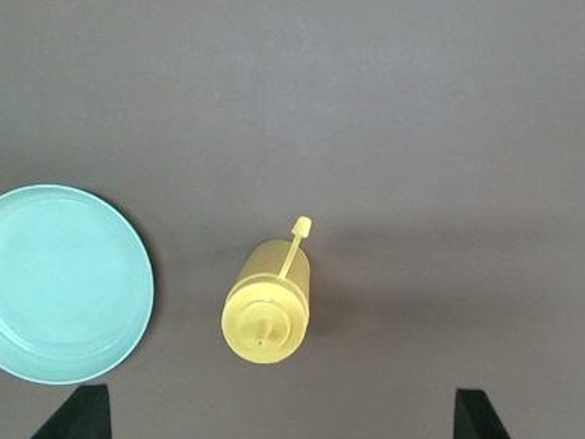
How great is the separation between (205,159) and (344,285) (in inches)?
7.31

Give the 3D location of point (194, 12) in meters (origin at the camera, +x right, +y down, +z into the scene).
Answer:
(-0.094, -0.199, 0.559)

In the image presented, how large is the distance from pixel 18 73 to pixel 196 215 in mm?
222

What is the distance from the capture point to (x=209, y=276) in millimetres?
596

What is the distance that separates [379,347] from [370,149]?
0.657 feet

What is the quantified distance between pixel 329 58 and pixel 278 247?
18.8 cm

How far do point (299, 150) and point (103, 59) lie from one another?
0.687 ft

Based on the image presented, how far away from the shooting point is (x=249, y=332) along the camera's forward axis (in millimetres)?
422

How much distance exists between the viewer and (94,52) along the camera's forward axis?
1.875ft

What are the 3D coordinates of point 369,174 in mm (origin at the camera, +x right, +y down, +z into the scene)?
(75, -44, 570)

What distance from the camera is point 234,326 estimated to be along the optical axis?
1.393 feet

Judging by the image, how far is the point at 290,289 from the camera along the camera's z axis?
430 millimetres

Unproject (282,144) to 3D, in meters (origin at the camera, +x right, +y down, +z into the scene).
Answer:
(-0.009, -0.074, 0.572)

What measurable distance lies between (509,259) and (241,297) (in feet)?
0.96

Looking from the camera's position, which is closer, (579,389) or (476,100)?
(476,100)

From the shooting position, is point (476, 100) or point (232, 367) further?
point (232, 367)

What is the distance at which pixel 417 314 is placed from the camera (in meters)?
0.59

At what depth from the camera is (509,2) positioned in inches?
21.17

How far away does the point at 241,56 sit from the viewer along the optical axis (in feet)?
1.85

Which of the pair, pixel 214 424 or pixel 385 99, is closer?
pixel 385 99

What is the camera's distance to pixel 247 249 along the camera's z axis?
1.935 feet
